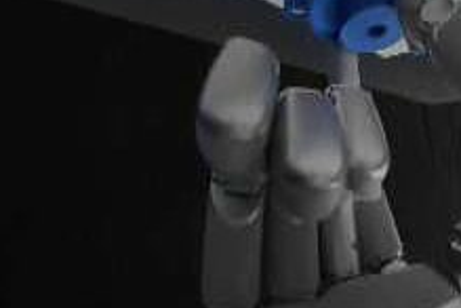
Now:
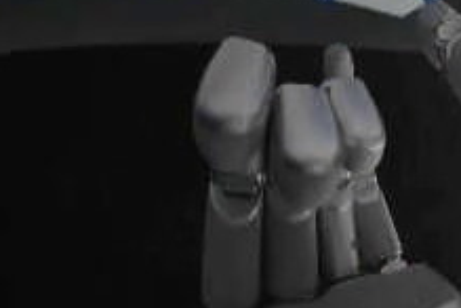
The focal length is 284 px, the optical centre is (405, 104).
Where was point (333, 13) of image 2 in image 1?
[305, 35]
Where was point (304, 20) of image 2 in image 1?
[278, 35]
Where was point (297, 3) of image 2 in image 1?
[271, 15]
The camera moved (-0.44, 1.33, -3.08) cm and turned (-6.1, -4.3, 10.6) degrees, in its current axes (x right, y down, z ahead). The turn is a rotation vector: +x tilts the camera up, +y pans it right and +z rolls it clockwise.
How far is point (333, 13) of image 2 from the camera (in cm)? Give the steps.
Same point in image 1: (305, 35)
Lens distortion: too large to triangulate
Depth ≈ 28.5 cm
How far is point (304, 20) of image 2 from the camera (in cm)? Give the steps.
Same point in image 1: (278, 35)
Lens distortion: too large to triangulate
Depth ≈ 27.9 cm
